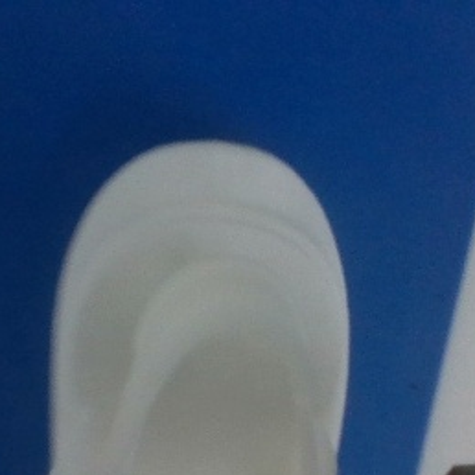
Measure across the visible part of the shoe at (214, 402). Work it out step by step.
Physical size ≈ 5.1 cm
Endpoints: (52, 402), (343, 402)
Size in the image = 343 − 52 = 291 px
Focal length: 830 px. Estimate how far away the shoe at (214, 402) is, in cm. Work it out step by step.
Depth = focal length × physical size / size in the image = 830 × 5.1 / 291 = 14.5 cm
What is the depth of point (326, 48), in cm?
13.1
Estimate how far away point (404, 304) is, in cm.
14.4
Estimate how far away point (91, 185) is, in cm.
13.7
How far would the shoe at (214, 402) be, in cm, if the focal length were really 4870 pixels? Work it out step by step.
Depth = focal length × physical size / size in the image = 4870 × 5.1 / 291 = 85.4 cm
